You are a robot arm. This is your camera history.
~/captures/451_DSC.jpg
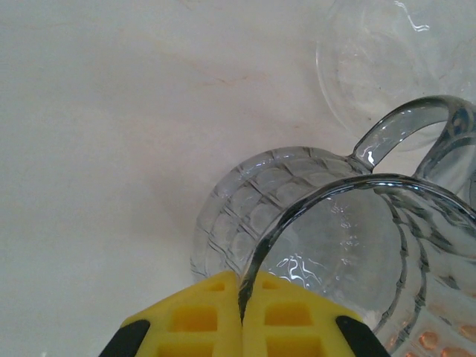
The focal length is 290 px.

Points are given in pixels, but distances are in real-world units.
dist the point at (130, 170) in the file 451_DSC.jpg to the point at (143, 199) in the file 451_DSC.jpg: 1.7 cm.
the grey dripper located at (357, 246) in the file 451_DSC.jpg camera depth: 15.7 cm.
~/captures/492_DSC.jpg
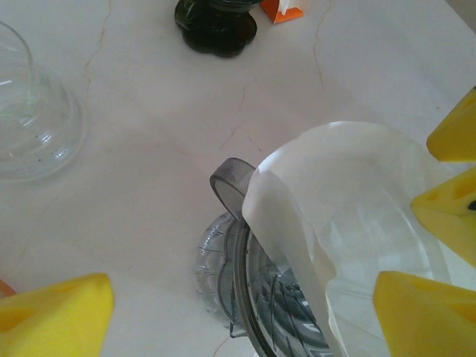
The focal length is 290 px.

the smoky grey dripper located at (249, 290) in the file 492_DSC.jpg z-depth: 10.8 cm.
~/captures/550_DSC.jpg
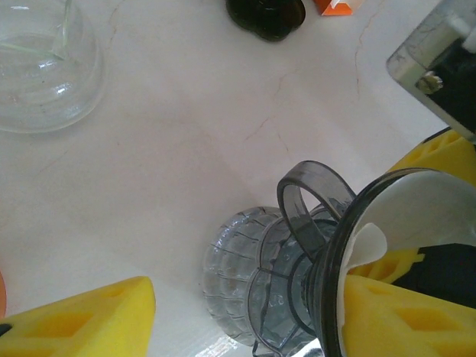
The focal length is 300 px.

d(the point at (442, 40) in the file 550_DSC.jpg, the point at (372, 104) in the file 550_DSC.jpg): 30.6 cm.
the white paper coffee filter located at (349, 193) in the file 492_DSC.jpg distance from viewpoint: 14.1 cm.
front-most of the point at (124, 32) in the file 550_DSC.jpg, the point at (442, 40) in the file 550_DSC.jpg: The point at (442, 40) in the file 550_DSC.jpg.
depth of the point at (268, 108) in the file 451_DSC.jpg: 17.4 cm.
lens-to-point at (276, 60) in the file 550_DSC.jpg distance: 31.9 cm.
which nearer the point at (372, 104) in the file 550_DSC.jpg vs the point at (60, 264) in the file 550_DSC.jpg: The point at (60, 264) in the file 550_DSC.jpg.
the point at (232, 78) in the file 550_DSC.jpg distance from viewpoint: 29.5 cm.
